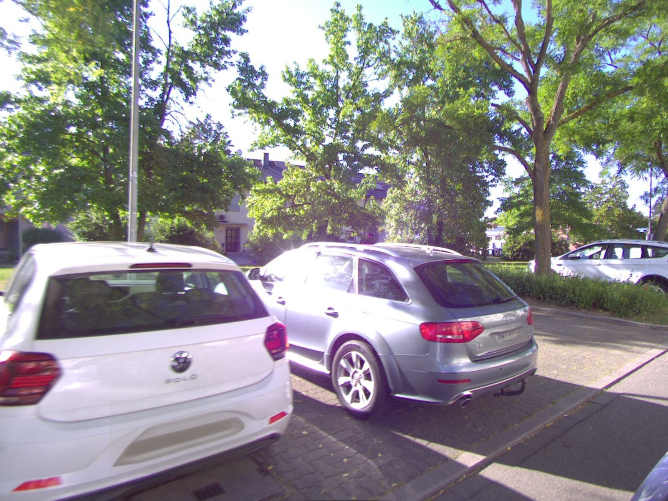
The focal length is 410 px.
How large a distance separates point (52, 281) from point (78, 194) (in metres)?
11.7

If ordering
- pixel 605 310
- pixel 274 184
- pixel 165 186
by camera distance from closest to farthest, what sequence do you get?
pixel 605 310 < pixel 165 186 < pixel 274 184

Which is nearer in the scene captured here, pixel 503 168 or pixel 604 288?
pixel 604 288

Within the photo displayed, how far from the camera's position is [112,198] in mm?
13114

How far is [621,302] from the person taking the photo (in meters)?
8.52

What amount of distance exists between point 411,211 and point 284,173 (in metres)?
8.84

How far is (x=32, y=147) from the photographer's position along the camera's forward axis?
42.6ft

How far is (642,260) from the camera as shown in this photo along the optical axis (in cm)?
1043

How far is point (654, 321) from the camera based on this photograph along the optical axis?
7806 millimetres

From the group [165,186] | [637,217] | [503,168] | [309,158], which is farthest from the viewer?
[637,217]

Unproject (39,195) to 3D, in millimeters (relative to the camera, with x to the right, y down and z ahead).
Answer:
(-8343, -1519, 12031)

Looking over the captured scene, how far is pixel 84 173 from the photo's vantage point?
13.5m

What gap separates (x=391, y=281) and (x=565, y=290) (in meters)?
7.57

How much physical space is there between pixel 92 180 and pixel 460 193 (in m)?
22.3

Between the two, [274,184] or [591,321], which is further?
[274,184]

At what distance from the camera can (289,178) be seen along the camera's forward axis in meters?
17.6

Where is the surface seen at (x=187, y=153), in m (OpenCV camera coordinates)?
(-5.70, -3.63, 16.31)

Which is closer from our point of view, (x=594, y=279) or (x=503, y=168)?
(x=594, y=279)

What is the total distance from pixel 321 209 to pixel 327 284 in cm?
1251

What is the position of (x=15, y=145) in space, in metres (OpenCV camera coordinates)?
(-9.68, -3.09, 12.91)

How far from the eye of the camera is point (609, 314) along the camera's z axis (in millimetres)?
8372

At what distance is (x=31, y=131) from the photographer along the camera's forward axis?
13.3m

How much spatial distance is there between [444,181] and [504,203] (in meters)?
12.7
